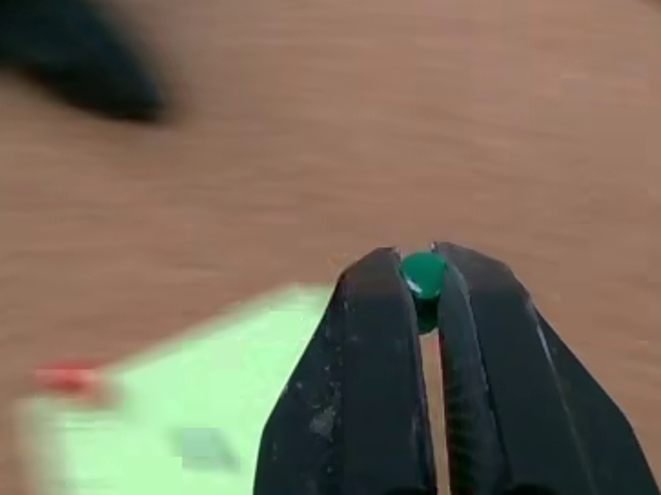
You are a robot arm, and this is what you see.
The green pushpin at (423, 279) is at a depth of 9.1 cm.
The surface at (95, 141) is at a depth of 21.9 cm.
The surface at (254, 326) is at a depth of 18.3 cm.
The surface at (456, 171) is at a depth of 20.5 cm.
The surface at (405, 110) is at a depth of 21.8 cm.
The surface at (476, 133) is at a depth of 21.2 cm.
